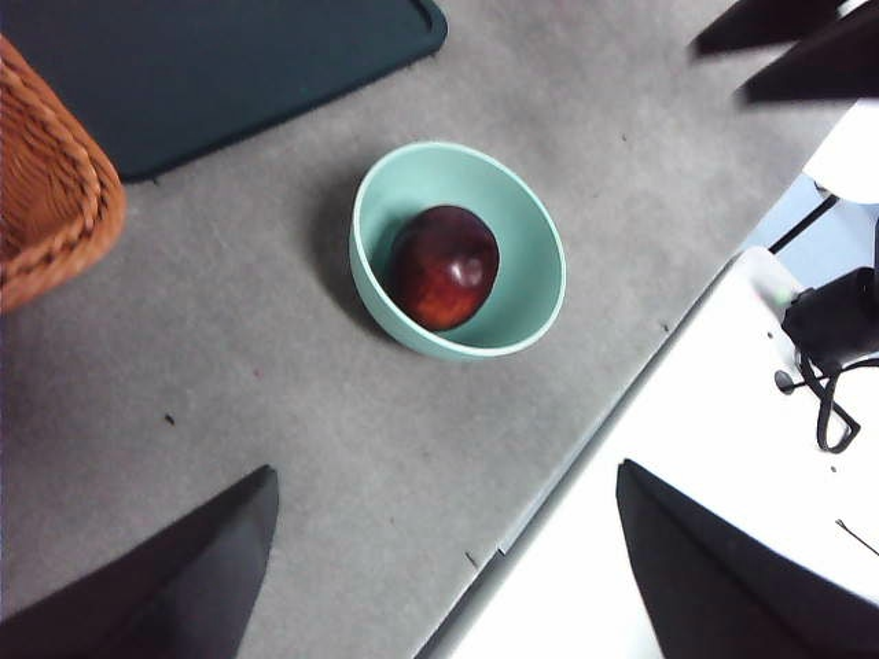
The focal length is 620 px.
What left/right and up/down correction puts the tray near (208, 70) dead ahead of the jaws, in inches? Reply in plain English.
Move 5.4 inches left and 3.3 inches up to align with the tray.
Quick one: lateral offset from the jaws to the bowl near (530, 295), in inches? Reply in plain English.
From here, 1.7 inches right.
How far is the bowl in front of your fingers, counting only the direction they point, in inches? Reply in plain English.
I'd say 9.0 inches.
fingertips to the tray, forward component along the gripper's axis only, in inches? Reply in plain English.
10.8 inches.
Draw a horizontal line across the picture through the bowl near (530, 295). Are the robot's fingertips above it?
No.
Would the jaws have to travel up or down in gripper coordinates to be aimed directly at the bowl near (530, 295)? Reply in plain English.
In the gripper's own frame, pointing straight at the bowl near (530, 295) requires the gripper to move down.
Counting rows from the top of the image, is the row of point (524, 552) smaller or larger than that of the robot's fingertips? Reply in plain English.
The row number is larger for point (524, 552).
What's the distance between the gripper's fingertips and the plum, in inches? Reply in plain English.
approx 7.7 inches
